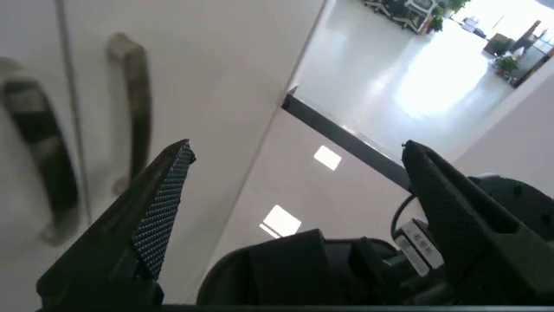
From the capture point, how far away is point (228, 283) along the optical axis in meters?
0.259

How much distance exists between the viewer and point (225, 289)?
0.839ft

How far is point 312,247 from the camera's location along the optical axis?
271mm

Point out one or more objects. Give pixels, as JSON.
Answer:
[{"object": "handles", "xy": [139, 111]}]

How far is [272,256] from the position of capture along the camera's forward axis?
0.873ft

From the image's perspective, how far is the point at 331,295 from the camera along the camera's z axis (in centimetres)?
24.8
